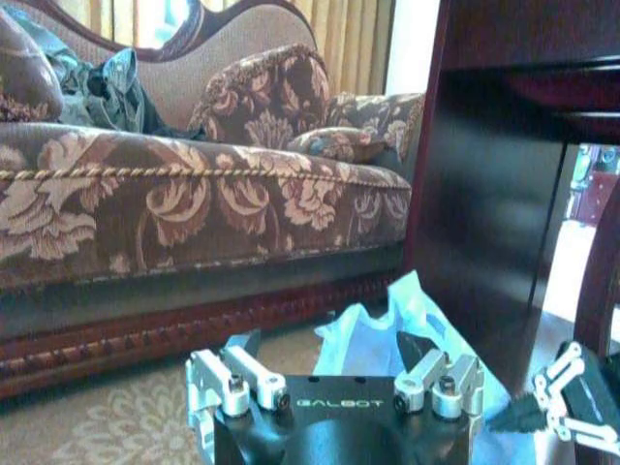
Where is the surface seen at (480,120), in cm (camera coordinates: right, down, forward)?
(43.5, -22.6, 82.0)

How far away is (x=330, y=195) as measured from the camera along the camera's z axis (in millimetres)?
943

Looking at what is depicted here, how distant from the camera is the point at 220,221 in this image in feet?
2.41

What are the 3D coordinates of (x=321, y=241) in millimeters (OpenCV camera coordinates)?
(20, 12, 923)

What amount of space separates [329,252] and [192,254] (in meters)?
0.41

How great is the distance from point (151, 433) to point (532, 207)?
1.32 meters

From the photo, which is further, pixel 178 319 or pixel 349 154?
pixel 349 154

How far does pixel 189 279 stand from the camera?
0.78 m

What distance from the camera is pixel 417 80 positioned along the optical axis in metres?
2.64

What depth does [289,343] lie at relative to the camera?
41.08 inches

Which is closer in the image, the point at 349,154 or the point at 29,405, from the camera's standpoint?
the point at 29,405

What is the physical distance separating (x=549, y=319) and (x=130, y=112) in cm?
179.3

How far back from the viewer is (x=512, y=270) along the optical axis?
3.816ft

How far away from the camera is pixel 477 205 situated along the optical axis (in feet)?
2.93

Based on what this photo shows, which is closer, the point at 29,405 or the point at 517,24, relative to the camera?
the point at 517,24

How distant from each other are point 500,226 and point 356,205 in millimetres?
469

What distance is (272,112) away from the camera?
1.46 metres
